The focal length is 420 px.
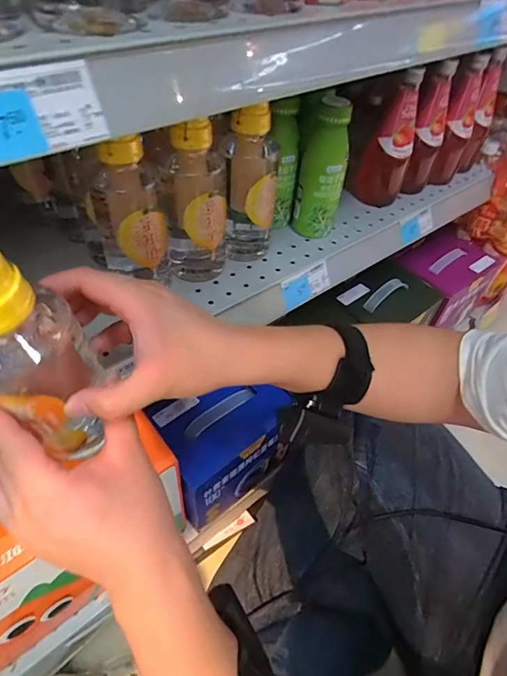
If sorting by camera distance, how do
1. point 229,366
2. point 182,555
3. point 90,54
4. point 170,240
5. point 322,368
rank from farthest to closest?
point 170,240
point 322,368
point 229,366
point 182,555
point 90,54

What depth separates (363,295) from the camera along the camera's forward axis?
690mm

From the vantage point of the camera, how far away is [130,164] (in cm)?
37.9

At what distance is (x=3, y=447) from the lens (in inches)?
9.43

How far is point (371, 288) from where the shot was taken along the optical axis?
69.1 cm

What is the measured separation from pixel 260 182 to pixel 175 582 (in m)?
0.382

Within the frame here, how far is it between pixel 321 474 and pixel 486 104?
0.598m

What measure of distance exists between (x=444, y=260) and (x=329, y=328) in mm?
498

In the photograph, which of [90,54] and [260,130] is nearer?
[90,54]

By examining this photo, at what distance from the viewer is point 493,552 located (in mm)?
505

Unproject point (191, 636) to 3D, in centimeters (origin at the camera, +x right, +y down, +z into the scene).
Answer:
(-3.7, 17.6, 25.0)

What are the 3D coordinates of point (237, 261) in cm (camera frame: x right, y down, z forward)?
(-2.1, -9.6, 53.0)

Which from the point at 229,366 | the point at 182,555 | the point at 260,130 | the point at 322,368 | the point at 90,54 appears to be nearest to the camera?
the point at 90,54

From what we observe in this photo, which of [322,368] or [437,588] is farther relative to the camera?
[437,588]

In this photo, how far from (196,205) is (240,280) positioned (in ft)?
0.365

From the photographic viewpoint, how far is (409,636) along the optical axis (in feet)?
1.767

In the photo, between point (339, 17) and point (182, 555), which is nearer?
point (182, 555)

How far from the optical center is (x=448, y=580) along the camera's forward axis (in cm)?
50.7

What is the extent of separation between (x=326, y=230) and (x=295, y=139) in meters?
0.121

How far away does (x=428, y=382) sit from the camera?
0.381m

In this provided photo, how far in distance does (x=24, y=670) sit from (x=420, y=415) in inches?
20.58

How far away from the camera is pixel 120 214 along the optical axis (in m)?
0.411

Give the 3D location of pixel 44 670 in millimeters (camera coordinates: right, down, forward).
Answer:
(-248, 393, 500)
